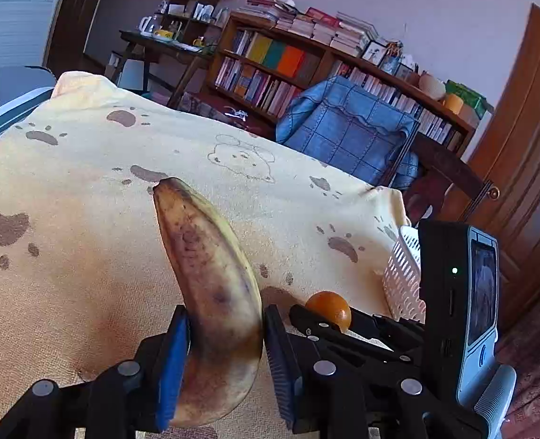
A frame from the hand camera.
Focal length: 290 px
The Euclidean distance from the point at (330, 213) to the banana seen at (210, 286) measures 32.8 centimetres.
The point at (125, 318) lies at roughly 16.2 centimetres from the camera.
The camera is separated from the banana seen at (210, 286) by 10.6 centimetres.
